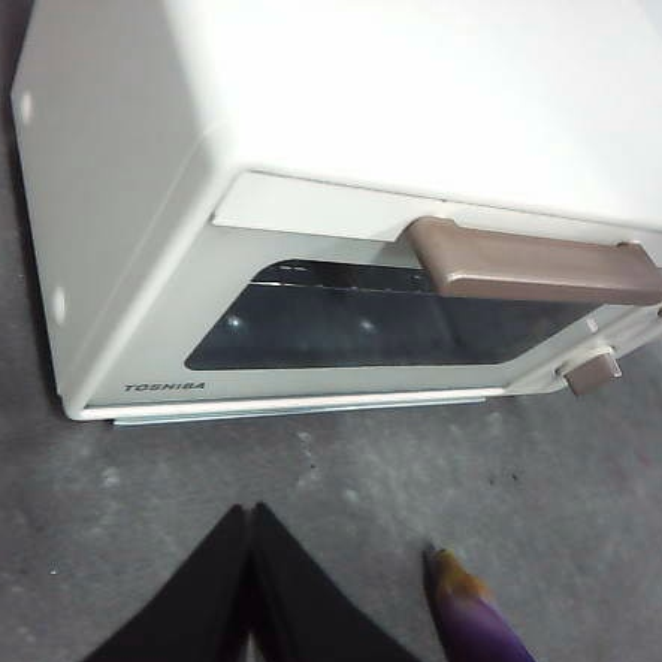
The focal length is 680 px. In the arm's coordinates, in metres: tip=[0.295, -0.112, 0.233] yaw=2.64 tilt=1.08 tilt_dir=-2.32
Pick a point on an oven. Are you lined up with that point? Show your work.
Oven: at (389, 166)
Where the gripper would land, going straight down: below the picture
Error right in the picture ≈ 0.042 m
Error up in the picture ≈ 0.121 m
Picture right, in the arm's axes = (cos(yaw), sin(yaw)) = (cos(2.64), sin(2.64)) = (-0.877, 0.481)
Picture up, in the arm's axes = (-sin(yaw), cos(yaw)) = (-0.481, -0.877)
Move = error right × picture right + error up × picture up = 0.042 × (-0.877, 0.481) + 0.121 × (-0.481, -0.877) = (-0.095, -0.086) m
Target = tip + move = (0.295, -0.112) + (-0.095, -0.086) = (0.200, -0.198) m
Length of the move = √((-0.095)² + (-0.086)²) = 0.128 m
Lined up (within 0.02 m)? 0.128 ≥ 0.02, so no
